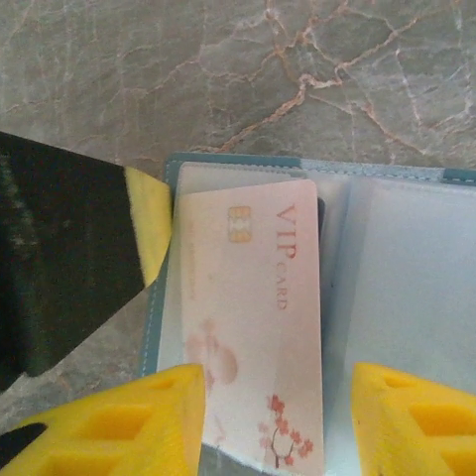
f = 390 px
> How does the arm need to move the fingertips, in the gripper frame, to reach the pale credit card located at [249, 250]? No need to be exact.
0.01 meters to the left; 0.02 meters up; 0.04 meters forward
